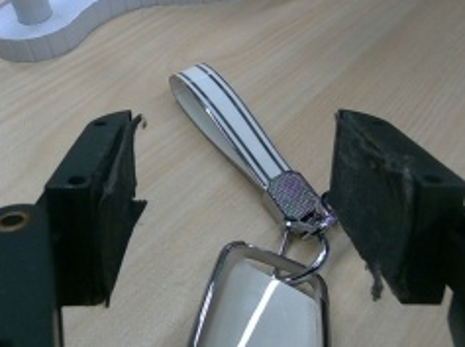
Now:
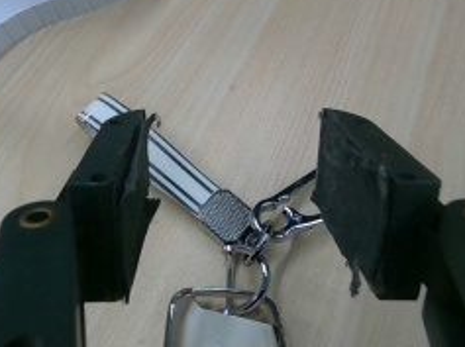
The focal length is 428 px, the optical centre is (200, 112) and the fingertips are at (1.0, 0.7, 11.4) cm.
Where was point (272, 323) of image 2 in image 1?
[319, 298]
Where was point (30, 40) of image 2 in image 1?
[141, 12]
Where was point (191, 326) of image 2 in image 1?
[236, 278]
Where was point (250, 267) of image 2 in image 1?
[308, 242]
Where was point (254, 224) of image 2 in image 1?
[319, 208]
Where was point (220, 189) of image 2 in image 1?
[291, 170]
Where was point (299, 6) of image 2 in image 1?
[399, 47]
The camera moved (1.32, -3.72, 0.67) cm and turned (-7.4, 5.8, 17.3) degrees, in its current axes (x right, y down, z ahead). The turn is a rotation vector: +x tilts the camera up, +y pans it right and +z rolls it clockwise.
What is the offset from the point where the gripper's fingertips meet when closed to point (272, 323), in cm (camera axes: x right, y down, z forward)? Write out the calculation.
Match in image 1: (319, 298)
Lens distortion: small
Corrected for the turn = (319, 298) rotated by (7.4, -5.8, -17.3) degrees = (308, 198)
Disparity in y = 198 - 323 = -125 px
Pixels from centre = 198 - 112 = 86 px
Depth = (focal length * move down - pixels from centre * move ahead) / disparity = (428 * (-3.72) - 86 * 0.67) / (-125) = (-1592.16 - 57.62) / (-125) = -1649.78 / (-125) = 13.2 cm
Right of the camera = (x - centre x) * depth / focal length = (272 - 200) * 13.2 / 428 = 2.2 cm
Down from the camera = (y - centre y) * depth / focal length = (323 - 112) * 13.2 / 428 = 6.5 cm
From the fingertips = (right, down, depth) - fingertips = (2.2, 6.5, 13.2) - (1.0, 0.7, 11.4) = (1.2, 5.8, 1.8) cm
Between the fingers? no
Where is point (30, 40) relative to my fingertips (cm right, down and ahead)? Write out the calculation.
Match in image 1: (141, 12)
Lens distortion: small
Corrected for the turn = (141, 12) rotated by (7.4, -5.8, -17.3) degrees = (56, -20)
Disparity in y = -20 - 40 = -60 px
Pixels from centre = -20 - 112 = -132 px
Depth = (focal length * move down - pixels from centre * move ahead) / disparity = (428 * (-3.72) - (-132) * 0.67) / (-60) = (-1592.16 - (-88.44)) / (-60) = -1503.72 / (-60) = 25.1 cm
Right of the camera = (x - centre x) * depth / focal length = (30 - 200) * 25.1 / 428 = -10.0 cm
Down from the camera = (y - centre y) * depth / focal length = (40 - 112) * 25.1 / 428 = -4.2 cm
From the fingertips = (right, down, depth) - fingertips = (-10.0, -4.2, 25.1) - (1.0, 0.7, 11.4) = (-11.0, -4.9, 13.7) cm
Between the fingers? no
